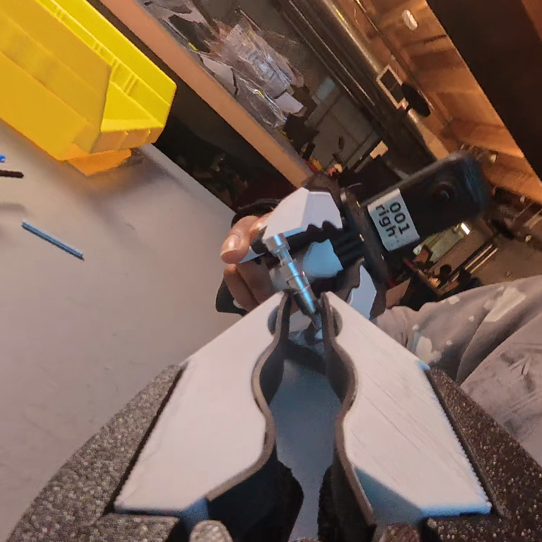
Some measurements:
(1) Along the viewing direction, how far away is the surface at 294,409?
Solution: Somewhere near 32.2 cm.
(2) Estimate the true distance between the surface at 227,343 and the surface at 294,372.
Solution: ~29.5 cm
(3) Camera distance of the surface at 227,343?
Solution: That's 10.5 cm.
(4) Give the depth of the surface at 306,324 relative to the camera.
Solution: It's roughly 15.9 cm from the lens.
